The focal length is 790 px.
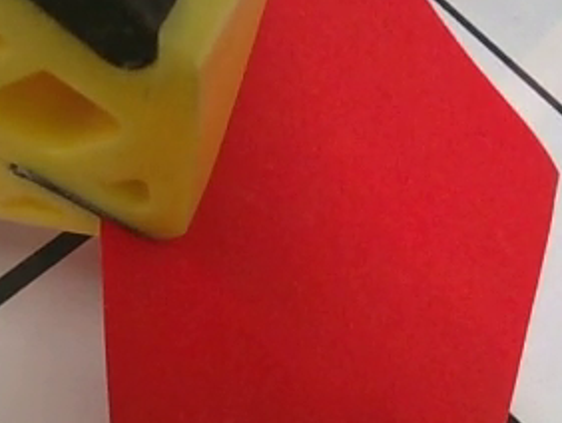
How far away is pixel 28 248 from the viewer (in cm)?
13.5

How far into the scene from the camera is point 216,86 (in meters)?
0.06

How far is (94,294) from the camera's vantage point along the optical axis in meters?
0.14

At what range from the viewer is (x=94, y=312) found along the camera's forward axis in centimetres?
13.4

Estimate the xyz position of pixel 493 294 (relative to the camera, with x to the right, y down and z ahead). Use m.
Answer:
(0.043, 0.017, 0.164)

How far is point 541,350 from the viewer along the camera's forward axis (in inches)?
6.97

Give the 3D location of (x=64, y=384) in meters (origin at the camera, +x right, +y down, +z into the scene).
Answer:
(-0.035, 0.028, 0.125)

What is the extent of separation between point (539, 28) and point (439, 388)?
145 mm

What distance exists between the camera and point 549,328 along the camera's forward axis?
0.597 ft

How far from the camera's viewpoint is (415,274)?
148 mm

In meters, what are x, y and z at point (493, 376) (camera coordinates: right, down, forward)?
(0.041, 0.032, 0.158)

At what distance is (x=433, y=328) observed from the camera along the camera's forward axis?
148 mm

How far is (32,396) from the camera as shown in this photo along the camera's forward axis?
0.12 meters
